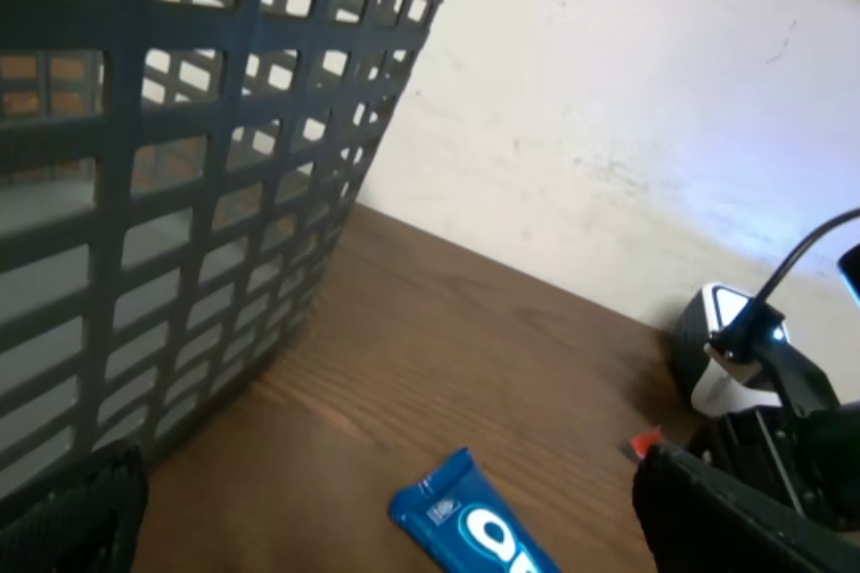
Along the tool axis, the blue Oreo pack sits beyond the tool tip by 12 centimeters.
The lateral correction needed for the blue Oreo pack is to the right.
In end-effector coordinates, the vertical delta from the gripper's pointing axis to the blue Oreo pack is 15 centimeters down.
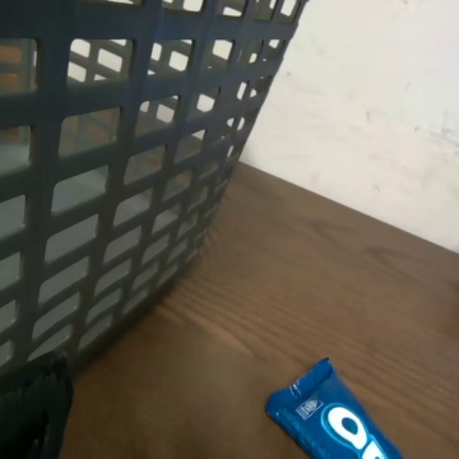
Along the tool axis, the blue Oreo pack sits beyond the tool tip by 12 centimeters.
The lateral correction needed for the blue Oreo pack is to the right.
In end-effector coordinates, the vertical delta from the gripper's pointing axis to the blue Oreo pack is 15 centimeters down.
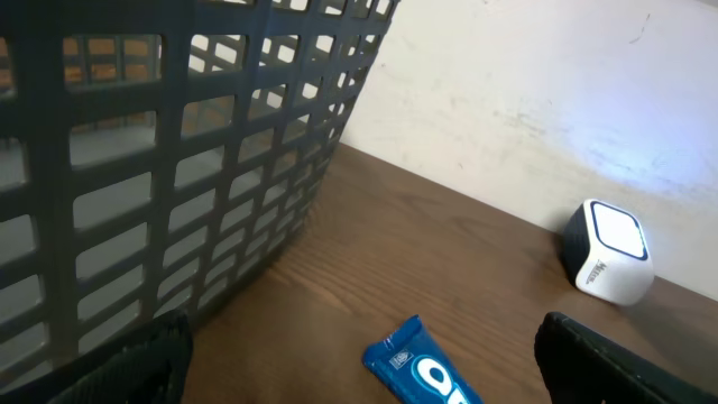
Along the tool axis, the grey basket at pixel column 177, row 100 sits beyond the tool tip by 5 centimeters.
The lateral correction needed for the blue Oreo pack is to the right.
In end-effector coordinates, the vertical delta from the gripper's pointing axis to the grey basket is 5 centimeters up.
